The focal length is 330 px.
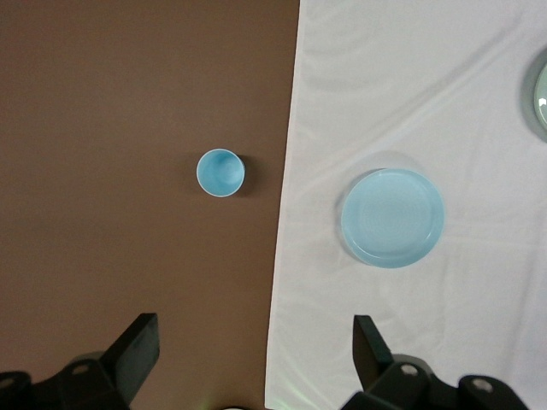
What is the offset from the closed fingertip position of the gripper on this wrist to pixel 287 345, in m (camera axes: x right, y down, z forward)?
(0.033, 0.213, 0.500)

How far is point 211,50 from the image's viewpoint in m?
0.577

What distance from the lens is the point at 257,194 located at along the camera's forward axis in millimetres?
616

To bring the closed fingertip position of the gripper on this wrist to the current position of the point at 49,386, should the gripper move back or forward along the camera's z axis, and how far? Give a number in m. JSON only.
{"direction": "back", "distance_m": 0.061}

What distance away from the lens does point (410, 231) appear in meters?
0.610

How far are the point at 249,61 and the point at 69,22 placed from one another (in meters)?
0.325

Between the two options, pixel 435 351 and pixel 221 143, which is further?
pixel 435 351

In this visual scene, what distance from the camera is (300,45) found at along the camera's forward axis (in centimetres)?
57.0

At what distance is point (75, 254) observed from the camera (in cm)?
64.6

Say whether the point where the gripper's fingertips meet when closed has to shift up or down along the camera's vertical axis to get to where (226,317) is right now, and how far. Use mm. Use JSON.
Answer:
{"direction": "down", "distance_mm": 154}

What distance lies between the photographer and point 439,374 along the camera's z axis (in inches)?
26.10

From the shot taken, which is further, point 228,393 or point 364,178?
point 228,393

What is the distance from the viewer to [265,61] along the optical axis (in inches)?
22.69

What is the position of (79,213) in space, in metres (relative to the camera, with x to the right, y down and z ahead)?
(-0.379, 0.009, 0.632)

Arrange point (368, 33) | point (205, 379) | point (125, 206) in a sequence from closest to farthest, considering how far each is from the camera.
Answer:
1. point (368, 33)
2. point (125, 206)
3. point (205, 379)

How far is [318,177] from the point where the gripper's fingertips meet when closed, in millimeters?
465

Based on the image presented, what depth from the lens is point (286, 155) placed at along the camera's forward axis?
60.2cm

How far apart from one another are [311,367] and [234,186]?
0.398 m

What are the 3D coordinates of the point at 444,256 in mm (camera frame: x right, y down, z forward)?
(319, 91, 622)

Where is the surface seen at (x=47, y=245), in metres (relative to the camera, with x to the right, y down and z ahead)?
(-0.449, 0.072, 0.645)

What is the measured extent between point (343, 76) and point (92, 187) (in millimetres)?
504

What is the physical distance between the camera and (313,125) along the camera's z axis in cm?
59.1

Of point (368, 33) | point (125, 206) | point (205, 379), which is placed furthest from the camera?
point (205, 379)

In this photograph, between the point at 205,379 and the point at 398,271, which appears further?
the point at 205,379

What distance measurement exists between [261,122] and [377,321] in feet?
1.450

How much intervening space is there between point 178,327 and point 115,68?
19.85 inches

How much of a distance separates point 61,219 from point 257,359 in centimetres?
47.6
